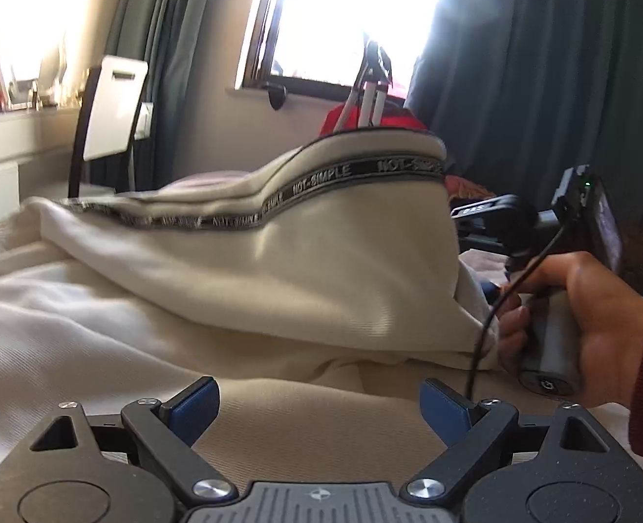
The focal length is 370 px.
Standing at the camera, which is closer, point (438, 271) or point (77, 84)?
point (438, 271)

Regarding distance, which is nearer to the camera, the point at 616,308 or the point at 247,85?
the point at 616,308

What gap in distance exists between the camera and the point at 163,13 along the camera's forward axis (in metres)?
1.354

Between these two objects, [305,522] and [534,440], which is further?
[534,440]

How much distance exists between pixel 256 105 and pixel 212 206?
4.979 ft

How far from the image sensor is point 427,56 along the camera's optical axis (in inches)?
53.97

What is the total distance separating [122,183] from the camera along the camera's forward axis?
1.371 meters

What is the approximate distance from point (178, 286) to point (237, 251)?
48 mm

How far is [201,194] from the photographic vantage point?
11.60 inches

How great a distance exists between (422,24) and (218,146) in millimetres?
1141

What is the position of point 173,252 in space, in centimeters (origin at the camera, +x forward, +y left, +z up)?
(26.0, 11.1, 0.8)

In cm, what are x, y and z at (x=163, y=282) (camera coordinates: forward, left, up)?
(22.6, 10.4, -1.2)

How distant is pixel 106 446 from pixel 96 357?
0.078 m

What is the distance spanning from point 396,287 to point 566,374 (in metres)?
0.122

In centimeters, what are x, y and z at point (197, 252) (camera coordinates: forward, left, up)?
(25.6, 9.0, 0.7)

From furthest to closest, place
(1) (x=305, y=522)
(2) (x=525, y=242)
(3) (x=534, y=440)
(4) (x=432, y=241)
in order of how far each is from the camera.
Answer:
(2) (x=525, y=242)
(4) (x=432, y=241)
(3) (x=534, y=440)
(1) (x=305, y=522)

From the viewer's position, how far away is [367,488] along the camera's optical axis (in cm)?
5.7

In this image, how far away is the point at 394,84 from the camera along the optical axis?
5.042 feet

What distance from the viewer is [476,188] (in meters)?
1.392

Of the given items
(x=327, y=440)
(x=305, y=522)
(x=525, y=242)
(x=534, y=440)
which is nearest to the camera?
(x=305, y=522)

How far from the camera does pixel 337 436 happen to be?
159mm

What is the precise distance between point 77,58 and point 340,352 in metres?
1.870

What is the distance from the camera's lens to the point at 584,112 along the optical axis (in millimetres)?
1331
